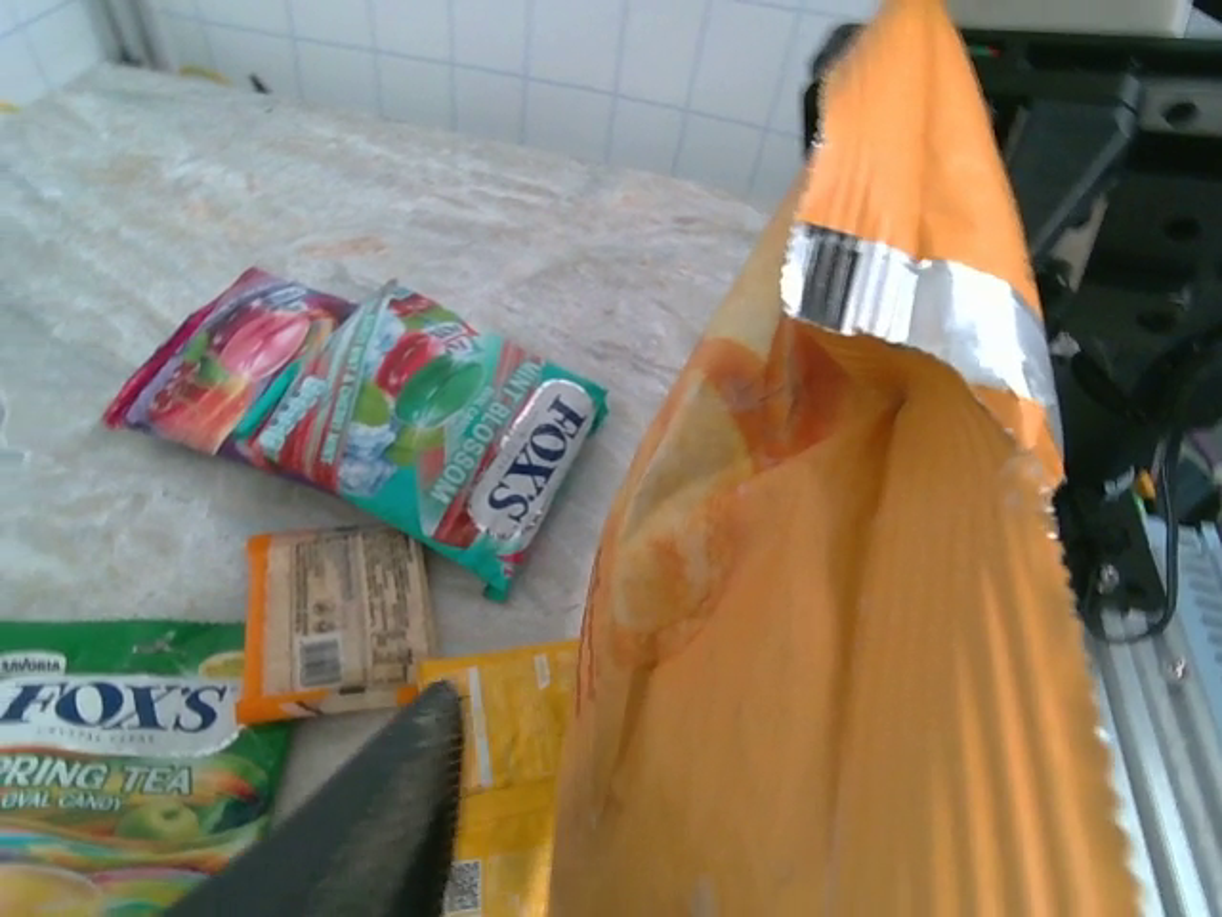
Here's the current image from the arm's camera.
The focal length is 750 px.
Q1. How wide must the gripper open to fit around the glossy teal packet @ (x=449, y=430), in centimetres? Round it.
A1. Approx. 14 cm

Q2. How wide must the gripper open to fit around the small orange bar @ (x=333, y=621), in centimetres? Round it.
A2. Approx. 8 cm

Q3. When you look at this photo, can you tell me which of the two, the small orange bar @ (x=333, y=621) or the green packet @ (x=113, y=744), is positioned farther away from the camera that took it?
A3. The small orange bar

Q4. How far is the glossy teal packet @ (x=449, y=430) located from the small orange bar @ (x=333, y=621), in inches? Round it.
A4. Approx. 4 in

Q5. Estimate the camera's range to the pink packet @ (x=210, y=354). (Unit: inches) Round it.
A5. Approx. 15 in

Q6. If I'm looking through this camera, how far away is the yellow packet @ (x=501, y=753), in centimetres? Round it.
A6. Approx. 28 cm

